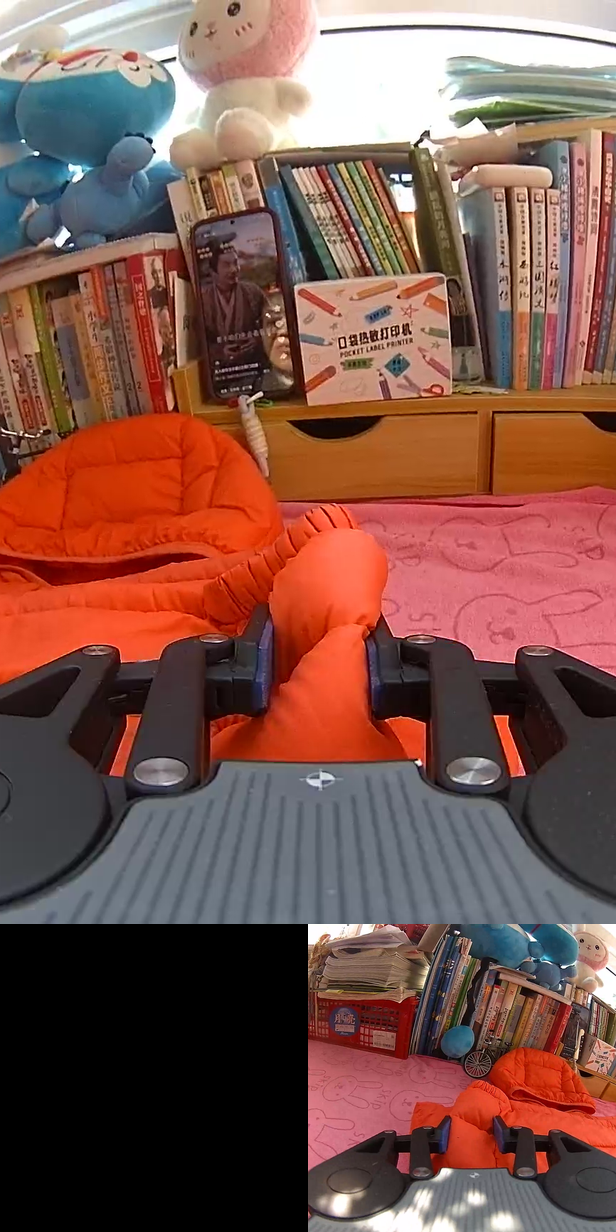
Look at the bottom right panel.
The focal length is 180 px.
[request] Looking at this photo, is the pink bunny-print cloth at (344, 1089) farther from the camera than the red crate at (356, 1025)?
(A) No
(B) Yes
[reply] (A)
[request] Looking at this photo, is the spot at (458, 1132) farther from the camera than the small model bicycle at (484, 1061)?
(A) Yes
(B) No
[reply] (B)
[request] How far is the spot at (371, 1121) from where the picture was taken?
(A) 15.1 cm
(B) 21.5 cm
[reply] (B)
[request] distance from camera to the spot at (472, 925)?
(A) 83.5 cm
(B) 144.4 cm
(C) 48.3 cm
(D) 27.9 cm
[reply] (D)
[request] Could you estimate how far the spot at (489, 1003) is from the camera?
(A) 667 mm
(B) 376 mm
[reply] (B)
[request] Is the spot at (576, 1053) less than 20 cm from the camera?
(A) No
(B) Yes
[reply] (A)
